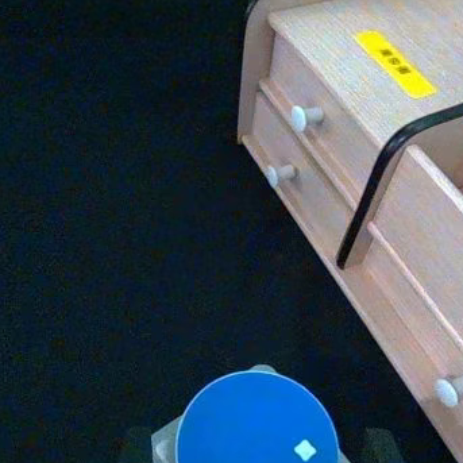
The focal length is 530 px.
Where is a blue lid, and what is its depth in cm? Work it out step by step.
Pixel: (257, 451)
Edges: (176, 453), (338, 453)
Apparent span = 338 - 176 = 162 px
True span ≈ 5.2 cm
Depth = focal length × true span / apparent span = 530 × 5.2 / 162 = 17.0 cm
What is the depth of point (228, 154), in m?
0.321
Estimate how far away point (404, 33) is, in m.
0.260
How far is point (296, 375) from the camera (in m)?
0.246
